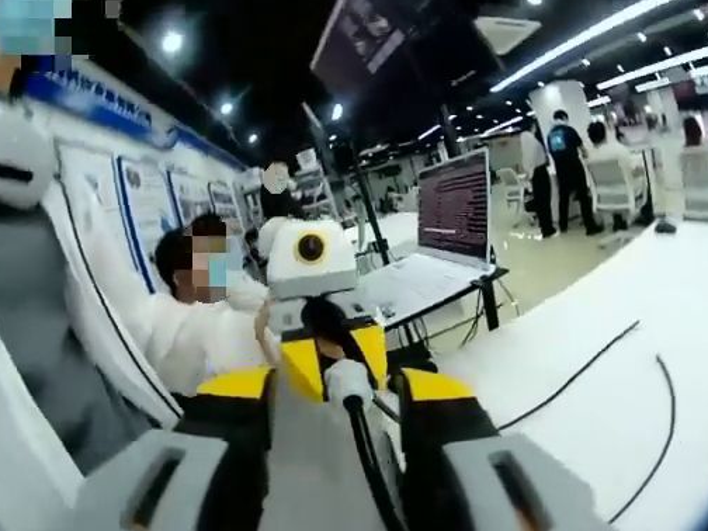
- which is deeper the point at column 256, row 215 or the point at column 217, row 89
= point at column 256, row 215
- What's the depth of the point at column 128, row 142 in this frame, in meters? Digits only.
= 1.62
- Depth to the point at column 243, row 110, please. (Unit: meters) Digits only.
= 3.31
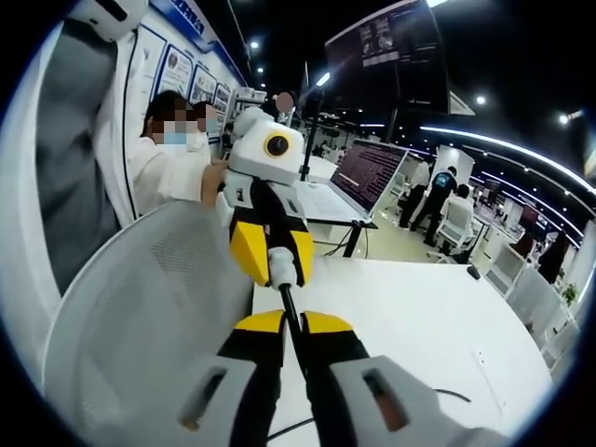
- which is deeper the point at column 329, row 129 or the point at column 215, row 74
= point at column 329, row 129
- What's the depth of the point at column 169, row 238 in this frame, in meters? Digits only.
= 0.22
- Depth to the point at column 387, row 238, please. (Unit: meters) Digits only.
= 2.81
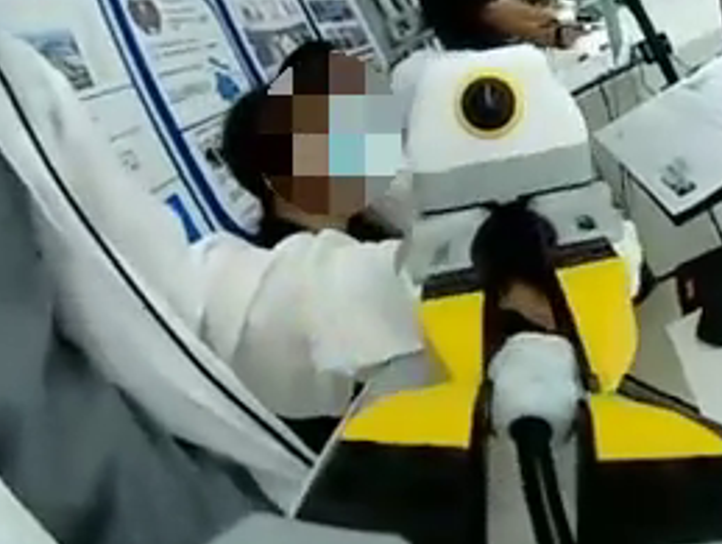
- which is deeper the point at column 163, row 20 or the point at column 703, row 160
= point at column 163, row 20
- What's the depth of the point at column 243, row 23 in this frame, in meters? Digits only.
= 2.54
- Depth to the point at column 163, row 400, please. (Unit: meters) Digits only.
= 0.32
